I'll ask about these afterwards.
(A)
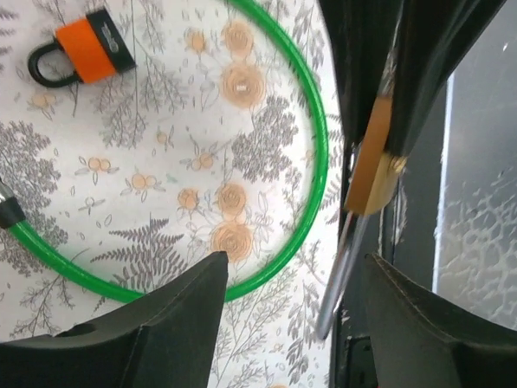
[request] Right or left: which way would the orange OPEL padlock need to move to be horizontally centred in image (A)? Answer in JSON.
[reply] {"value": "right"}
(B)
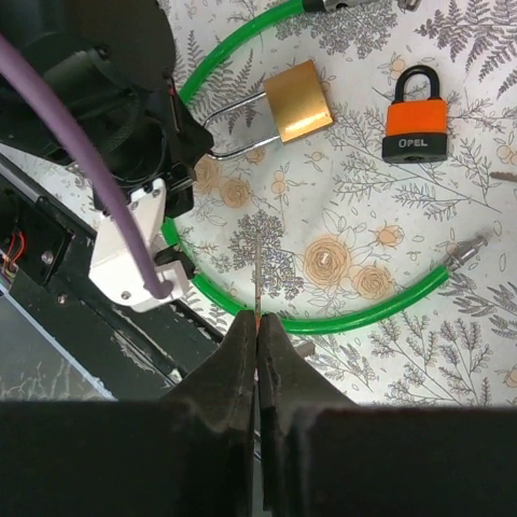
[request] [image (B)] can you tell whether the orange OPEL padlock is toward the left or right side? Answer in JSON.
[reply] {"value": "right"}
